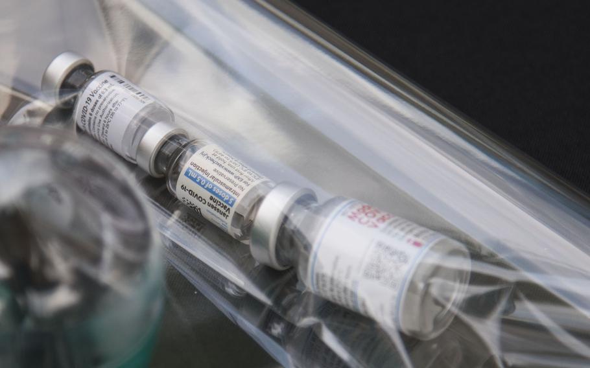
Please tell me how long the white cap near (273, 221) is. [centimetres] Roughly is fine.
~2 cm
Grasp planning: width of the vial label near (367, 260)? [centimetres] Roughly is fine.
~3 cm
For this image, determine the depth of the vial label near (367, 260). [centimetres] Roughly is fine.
~25 cm
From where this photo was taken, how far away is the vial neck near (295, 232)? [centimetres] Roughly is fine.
~27 cm
